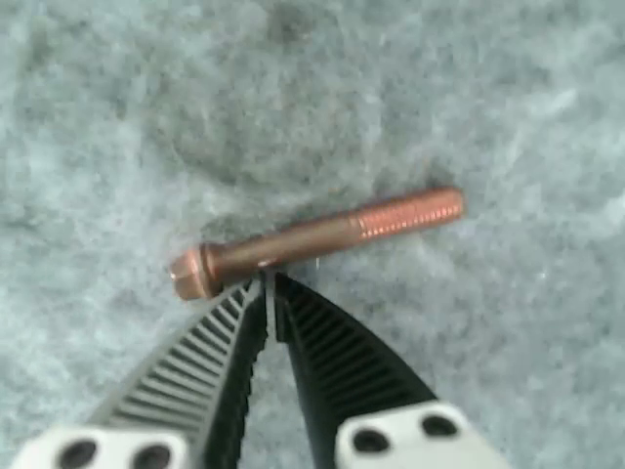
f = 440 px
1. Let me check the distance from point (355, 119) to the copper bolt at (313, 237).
approximately 34 millimetres
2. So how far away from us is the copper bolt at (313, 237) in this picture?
approximately 122 millimetres
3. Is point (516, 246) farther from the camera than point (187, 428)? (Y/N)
Y
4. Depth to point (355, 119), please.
approximately 118 millimetres
